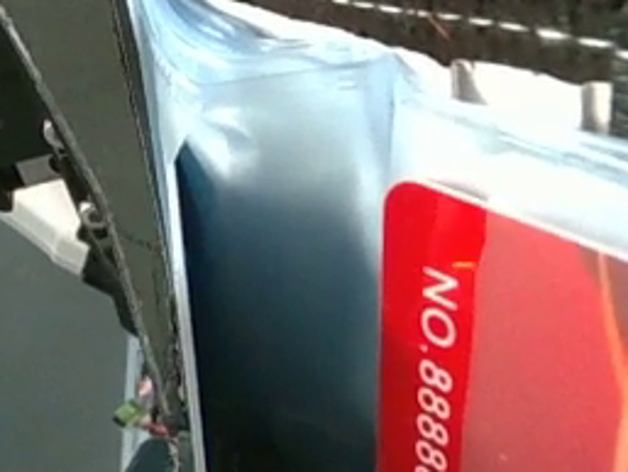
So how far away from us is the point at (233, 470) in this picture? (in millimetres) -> approx. 84 millimeters
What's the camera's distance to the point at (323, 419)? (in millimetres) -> approx. 85 millimeters
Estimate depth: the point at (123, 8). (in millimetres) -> approx. 146 millimeters
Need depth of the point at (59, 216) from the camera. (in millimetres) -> approx. 448 millimeters
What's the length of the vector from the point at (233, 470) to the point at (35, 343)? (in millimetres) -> approx. 607 millimeters
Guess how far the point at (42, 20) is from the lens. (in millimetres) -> approx. 147 millimeters
